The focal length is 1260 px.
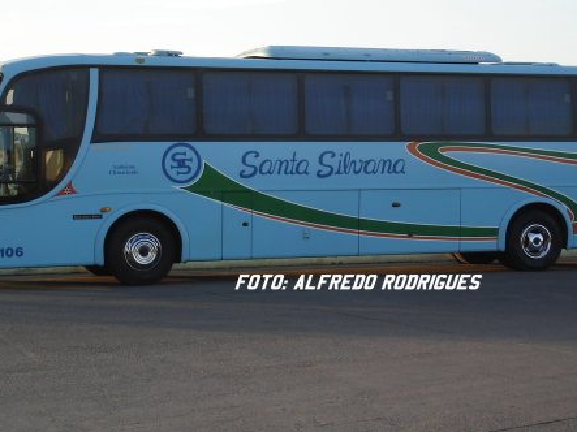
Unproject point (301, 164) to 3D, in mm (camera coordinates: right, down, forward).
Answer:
(191, -755, 18488)

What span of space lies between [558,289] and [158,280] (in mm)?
5485

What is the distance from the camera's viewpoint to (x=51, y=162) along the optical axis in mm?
17063

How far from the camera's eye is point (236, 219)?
18.1 meters

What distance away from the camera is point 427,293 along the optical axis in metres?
16.2

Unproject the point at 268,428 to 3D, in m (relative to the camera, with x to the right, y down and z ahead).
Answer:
(-0.12, 1.35, 8.03)

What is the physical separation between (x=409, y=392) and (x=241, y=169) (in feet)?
30.2

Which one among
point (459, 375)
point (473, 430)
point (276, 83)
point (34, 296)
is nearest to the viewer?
point (473, 430)

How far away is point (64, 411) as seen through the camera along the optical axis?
8528 mm

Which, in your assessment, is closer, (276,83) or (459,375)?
(459,375)

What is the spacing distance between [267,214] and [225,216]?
2.11ft

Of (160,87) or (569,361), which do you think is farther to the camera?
(160,87)

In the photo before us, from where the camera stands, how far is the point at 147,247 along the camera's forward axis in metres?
17.5

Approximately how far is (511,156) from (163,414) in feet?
40.5

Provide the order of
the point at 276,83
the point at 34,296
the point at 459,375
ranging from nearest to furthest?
1. the point at 459,375
2. the point at 34,296
3. the point at 276,83

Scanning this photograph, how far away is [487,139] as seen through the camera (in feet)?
64.5

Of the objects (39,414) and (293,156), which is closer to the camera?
(39,414)

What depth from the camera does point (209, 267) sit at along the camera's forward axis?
21153mm

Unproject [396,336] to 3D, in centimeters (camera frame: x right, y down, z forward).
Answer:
(104, 116, 1210)

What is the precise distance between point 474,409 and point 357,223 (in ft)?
33.8

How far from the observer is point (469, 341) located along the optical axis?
11.8 m

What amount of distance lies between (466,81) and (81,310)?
26.6 ft

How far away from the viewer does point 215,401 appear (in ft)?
29.1
